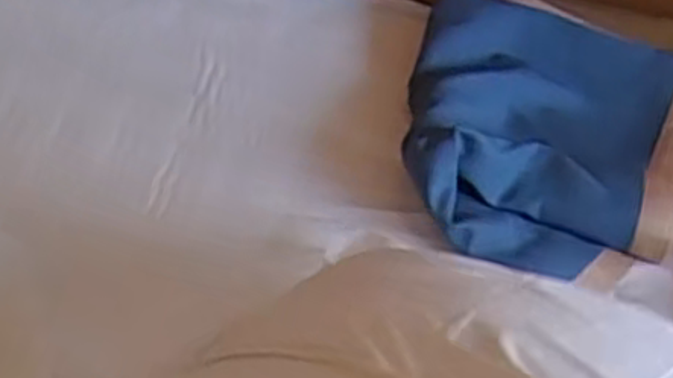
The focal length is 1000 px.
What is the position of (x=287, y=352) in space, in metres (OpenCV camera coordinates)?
(-0.028, 0.093, 0.562)

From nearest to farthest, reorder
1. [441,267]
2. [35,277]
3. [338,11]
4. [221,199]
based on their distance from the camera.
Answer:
[441,267] → [35,277] → [221,199] → [338,11]

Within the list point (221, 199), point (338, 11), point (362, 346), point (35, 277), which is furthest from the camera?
point (338, 11)

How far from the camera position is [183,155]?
1.023 metres

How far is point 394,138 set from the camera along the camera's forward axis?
109.9 cm

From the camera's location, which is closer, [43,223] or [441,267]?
[441,267]

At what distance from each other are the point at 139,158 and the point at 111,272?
192 millimetres

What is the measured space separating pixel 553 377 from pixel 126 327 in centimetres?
45.6

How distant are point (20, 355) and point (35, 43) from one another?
1.328 ft

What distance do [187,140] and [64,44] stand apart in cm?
19.9

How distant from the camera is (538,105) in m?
1.050

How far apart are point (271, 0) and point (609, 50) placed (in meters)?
0.368

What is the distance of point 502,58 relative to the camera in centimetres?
105.6

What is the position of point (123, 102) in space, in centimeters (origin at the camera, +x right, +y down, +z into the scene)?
(-23.4, -9.5, 109.8)

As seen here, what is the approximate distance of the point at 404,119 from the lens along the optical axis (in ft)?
3.614

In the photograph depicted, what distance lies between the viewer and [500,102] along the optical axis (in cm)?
104.4

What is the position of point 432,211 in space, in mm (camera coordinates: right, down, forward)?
(91, 22, 959)

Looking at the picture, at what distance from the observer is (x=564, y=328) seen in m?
0.626

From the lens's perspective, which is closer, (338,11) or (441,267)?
(441,267)

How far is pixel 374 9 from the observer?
1.101m

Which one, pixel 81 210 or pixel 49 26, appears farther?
pixel 49 26

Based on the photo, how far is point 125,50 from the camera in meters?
1.119

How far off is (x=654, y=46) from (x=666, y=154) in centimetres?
13.7
